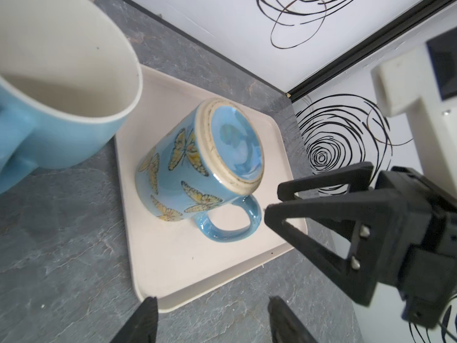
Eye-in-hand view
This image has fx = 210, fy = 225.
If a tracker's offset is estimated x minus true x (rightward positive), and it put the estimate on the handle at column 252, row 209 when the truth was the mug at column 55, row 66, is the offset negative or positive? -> Positive.
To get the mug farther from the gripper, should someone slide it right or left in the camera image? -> Left.
